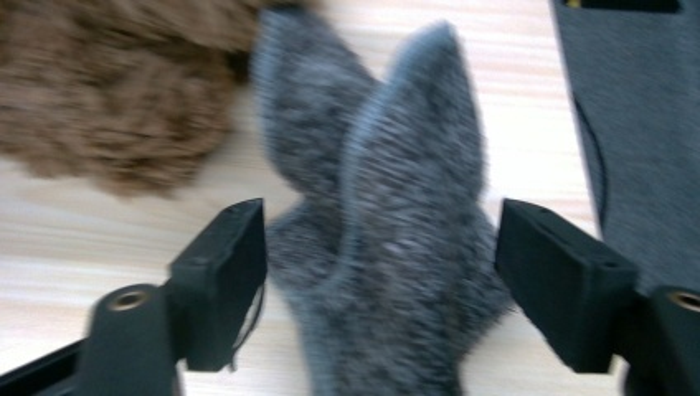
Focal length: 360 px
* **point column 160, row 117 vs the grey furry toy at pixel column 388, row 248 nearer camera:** the grey furry toy at pixel column 388, row 248
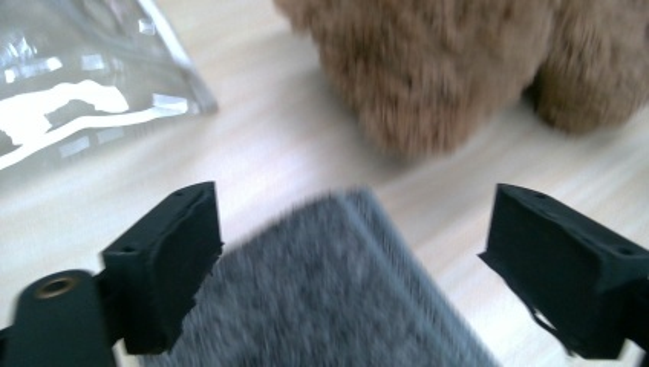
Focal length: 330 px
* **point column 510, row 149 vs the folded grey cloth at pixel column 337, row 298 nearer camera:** the folded grey cloth at pixel column 337, row 298
